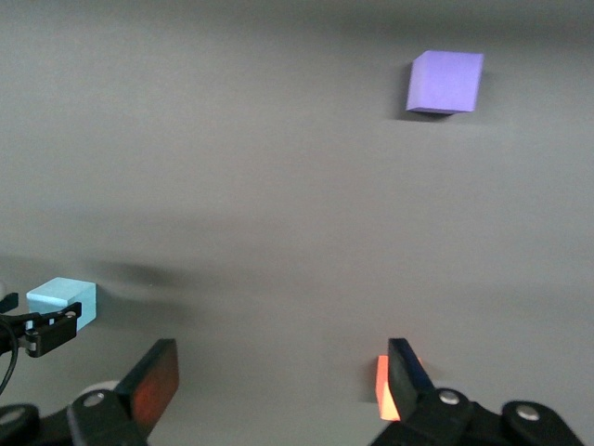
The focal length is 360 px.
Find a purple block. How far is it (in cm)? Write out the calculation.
Pixel: (444, 76)
Endpoints: (410, 79), (478, 85)
Size in pixels = √((478 − 410)² + (85 − 79)²) = 68 px
Actual size ≈ 7.4 cm
Distance = focal length × actual size / size in pixels = 360 × 7.4 / 68 = 39.2 cm
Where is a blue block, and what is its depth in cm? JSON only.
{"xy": [50, 297], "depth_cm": 49.4}
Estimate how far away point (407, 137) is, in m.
0.465
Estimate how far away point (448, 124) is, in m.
0.458
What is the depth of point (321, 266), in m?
0.516
